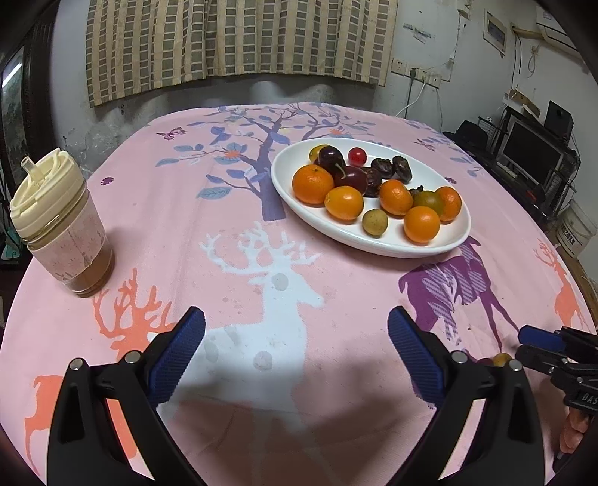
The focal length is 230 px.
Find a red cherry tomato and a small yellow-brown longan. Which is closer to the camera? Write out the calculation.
Red cherry tomato: at (356, 156), depth ~ 31.8 cm
Small yellow-brown longan: at (375, 221), depth ~ 20.7 cm
Comparison: 20.7 < 31.8
Closer to the camera: small yellow-brown longan
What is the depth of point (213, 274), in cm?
18.3
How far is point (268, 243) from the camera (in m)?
0.213
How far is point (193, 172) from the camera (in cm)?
29.4
